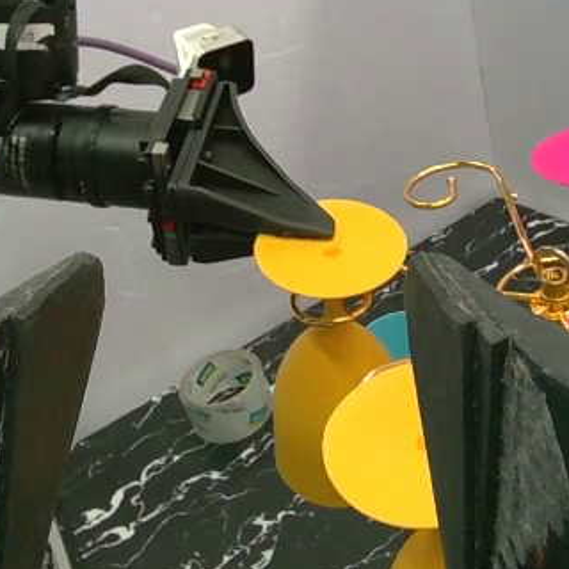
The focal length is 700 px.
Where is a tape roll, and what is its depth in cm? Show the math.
Location: (237, 379)
Edge pixels: (189, 414), (265, 379)
Size in pixels = √((265 - 189)² + (414 - 379)²) = 84 px
Physical size ≈ 8.8 cm
Distance = focal length · physical size / size in pixels = 700 · 8.8 / 84 = 73.3 cm
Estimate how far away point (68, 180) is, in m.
0.385
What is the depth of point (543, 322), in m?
0.101
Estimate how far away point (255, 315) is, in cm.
91.2
